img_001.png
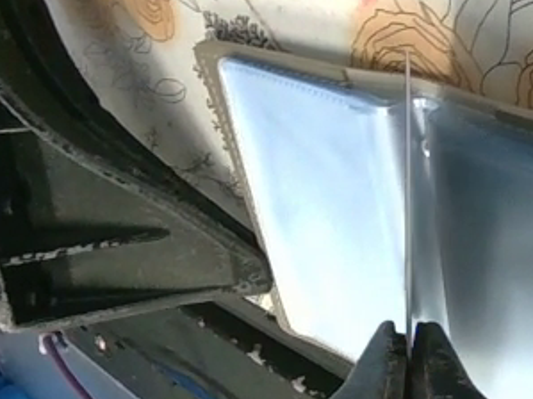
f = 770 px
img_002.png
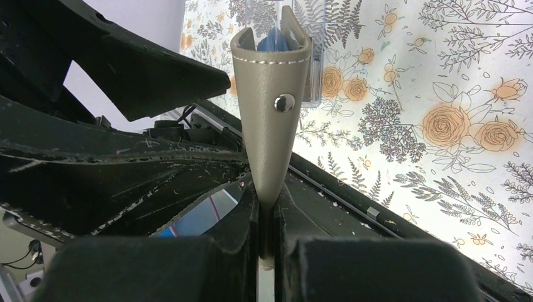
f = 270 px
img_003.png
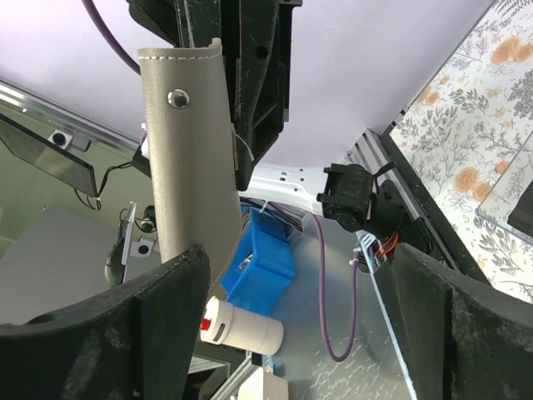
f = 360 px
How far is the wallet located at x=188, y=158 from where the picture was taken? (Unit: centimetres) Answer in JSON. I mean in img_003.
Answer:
{"result_cm": 16.5}
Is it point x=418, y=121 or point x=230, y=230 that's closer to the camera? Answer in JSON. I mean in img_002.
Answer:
{"result": "point x=230, y=230"}
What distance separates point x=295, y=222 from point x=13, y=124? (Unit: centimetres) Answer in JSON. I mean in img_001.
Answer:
{"result_cm": 8.9}
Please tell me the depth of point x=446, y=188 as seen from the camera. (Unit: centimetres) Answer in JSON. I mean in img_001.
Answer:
{"result_cm": 16.3}
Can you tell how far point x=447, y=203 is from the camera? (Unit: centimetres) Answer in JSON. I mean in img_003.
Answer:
{"result_cm": 50.3}
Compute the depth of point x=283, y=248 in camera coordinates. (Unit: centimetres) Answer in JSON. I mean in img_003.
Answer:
{"result_cm": 91.4}
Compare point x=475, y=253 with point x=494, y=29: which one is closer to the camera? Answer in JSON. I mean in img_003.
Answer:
{"result": "point x=475, y=253"}
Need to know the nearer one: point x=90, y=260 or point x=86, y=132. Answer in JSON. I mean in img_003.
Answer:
{"result": "point x=86, y=132"}
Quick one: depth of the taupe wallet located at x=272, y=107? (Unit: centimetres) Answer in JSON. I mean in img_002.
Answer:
{"result_cm": 8.8}
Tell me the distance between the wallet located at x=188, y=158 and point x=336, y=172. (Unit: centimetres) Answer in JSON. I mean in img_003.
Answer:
{"result_cm": 39.8}
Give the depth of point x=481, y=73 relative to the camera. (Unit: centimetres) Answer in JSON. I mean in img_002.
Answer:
{"result_cm": 23.8}
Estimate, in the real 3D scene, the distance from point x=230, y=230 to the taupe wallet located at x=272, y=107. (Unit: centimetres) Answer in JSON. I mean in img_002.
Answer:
{"result_cm": 4.1}
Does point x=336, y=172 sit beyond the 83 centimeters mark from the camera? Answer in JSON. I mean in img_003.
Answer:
{"result": false}
